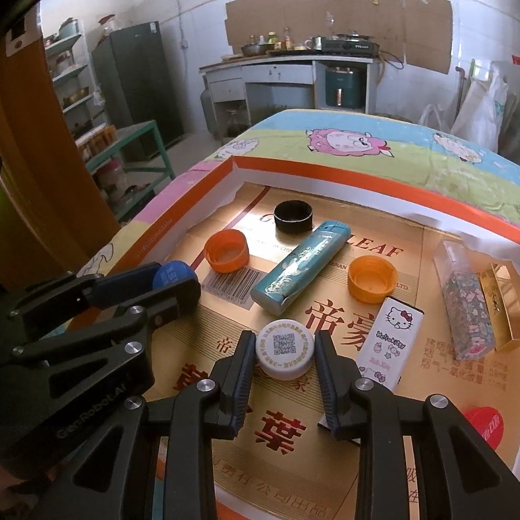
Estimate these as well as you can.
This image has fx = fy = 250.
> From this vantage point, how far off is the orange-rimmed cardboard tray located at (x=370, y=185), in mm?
roughly 181 mm
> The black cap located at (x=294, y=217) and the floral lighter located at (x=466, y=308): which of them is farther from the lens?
the black cap
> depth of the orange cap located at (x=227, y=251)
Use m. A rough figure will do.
roughly 0.17 m
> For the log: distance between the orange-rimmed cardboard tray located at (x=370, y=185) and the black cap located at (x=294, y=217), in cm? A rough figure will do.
roughly 7 cm
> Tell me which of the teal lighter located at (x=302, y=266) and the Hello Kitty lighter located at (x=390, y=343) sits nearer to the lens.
the Hello Kitty lighter
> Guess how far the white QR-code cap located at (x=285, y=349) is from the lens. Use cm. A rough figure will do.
roughly 12 cm
